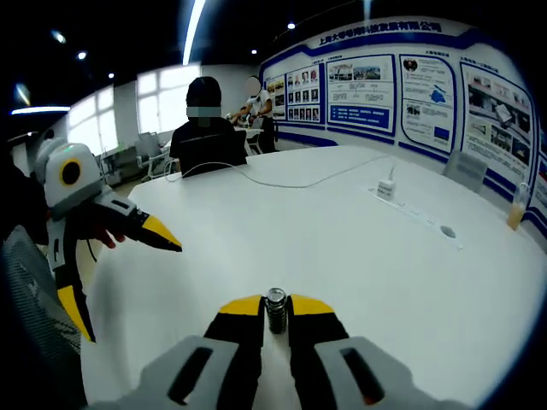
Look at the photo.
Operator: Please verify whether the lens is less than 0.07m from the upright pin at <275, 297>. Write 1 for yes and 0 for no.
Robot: 0
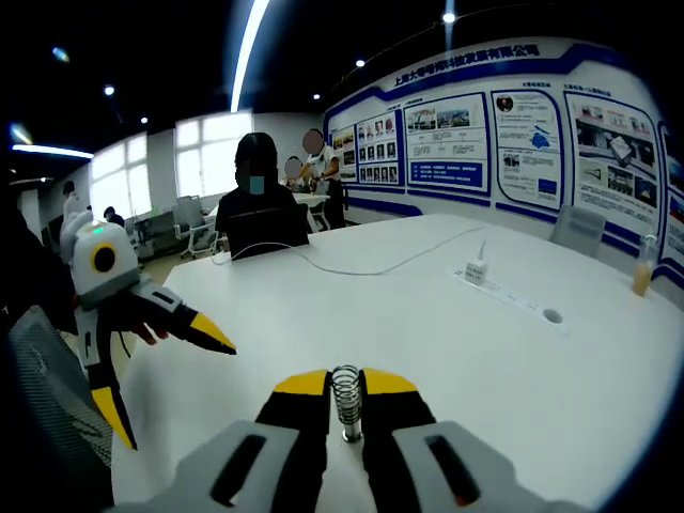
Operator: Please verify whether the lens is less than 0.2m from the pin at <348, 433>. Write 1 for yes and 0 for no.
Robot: 1
